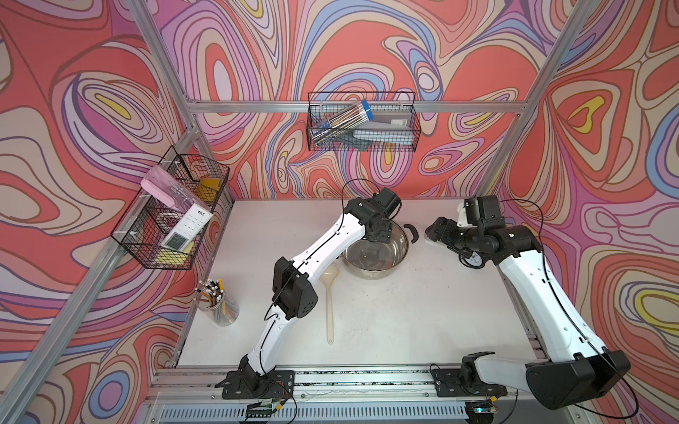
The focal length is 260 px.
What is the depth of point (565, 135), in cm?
77.0
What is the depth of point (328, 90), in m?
0.894
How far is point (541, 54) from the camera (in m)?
0.808
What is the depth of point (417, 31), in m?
0.777
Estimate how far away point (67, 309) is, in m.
0.514
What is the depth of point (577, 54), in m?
0.740
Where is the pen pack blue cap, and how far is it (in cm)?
(360, 112), 79.2 cm
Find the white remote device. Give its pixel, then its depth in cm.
(195, 219), 69.5 cm
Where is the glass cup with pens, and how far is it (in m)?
(212, 292), 0.751 m
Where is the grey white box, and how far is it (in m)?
(386, 127), 0.896 m
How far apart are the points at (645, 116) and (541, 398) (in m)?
0.638
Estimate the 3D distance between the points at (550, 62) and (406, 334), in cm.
96.3
